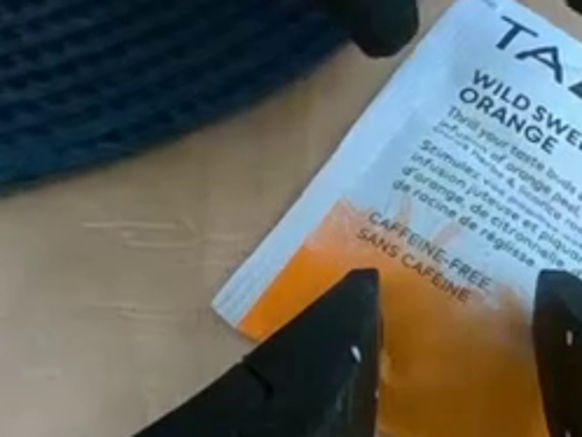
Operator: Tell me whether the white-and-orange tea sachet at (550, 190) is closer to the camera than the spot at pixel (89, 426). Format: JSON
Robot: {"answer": false}
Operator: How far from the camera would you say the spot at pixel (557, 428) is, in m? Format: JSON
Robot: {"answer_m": 0.091}
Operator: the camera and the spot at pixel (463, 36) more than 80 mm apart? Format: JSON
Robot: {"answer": true}
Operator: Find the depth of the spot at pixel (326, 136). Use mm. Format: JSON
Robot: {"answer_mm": 123}
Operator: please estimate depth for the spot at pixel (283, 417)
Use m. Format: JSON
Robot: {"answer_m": 0.065}
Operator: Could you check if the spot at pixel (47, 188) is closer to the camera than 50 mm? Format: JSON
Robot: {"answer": false}
